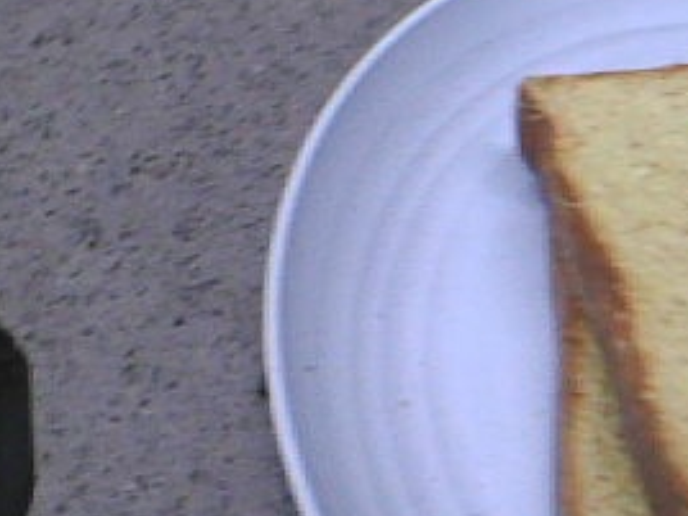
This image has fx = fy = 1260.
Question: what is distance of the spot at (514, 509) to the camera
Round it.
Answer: 25 cm

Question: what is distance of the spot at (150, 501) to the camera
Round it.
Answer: 26 cm

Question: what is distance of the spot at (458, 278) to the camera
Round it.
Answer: 28 cm

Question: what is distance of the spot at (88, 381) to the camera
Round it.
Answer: 27 cm

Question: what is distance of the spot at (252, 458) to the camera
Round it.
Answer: 26 cm

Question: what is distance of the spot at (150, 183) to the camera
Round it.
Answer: 30 cm

